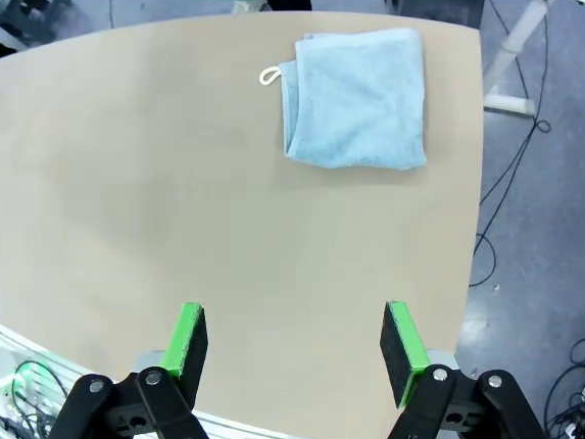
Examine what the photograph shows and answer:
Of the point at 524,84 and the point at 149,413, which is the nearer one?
the point at 149,413

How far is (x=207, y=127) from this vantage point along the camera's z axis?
50.4cm

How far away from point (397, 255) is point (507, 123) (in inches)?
43.99

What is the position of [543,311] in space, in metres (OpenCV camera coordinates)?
(0.966, 0.348, 1.163)

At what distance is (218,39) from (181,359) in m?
0.512

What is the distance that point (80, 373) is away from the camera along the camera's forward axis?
70.2cm

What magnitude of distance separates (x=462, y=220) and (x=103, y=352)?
1.881 ft

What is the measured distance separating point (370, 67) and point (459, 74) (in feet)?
0.418

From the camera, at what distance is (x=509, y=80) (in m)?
1.219

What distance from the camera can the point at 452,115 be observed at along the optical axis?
1.439 ft

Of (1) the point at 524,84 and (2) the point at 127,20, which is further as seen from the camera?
(2) the point at 127,20

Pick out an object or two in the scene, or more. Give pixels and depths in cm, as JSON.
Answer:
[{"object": "blue towel", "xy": [356, 98], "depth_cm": 43.8}, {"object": "table", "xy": [107, 176], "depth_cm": 53.6}]

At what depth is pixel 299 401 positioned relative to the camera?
46.1 centimetres

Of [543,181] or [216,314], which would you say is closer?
[216,314]

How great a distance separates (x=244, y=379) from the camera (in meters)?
0.478

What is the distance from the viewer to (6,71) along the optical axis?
24.42 inches

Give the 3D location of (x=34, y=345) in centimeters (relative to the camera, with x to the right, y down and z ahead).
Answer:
(-64.8, 31.6, 73.4)

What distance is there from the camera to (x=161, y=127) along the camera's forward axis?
1.704 ft
